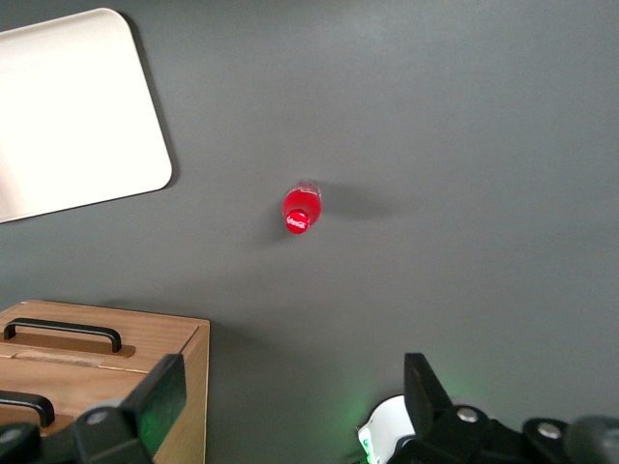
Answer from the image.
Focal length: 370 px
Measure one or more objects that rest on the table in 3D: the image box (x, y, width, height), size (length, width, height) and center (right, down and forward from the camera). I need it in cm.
red bottle: [282, 182, 39, 52], [4.7, 4.0, 17.9], [-0.8, -4.3, 51.0] cm

